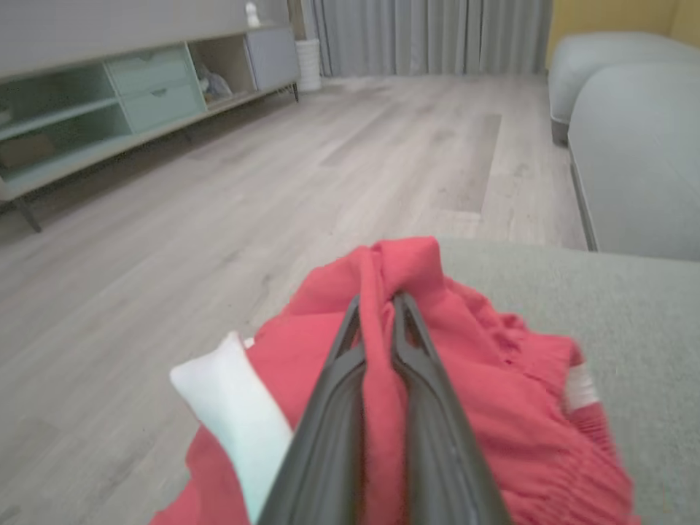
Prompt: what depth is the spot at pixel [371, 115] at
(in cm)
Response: 218.5 cm

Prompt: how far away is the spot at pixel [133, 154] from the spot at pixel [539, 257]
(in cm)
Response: 227.5 cm

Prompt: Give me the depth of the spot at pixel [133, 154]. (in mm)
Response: 2039 mm

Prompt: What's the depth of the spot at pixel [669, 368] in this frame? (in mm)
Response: 180 mm

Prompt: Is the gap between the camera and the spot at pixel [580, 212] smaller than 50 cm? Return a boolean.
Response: false

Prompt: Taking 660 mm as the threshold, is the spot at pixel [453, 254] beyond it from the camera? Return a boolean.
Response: false

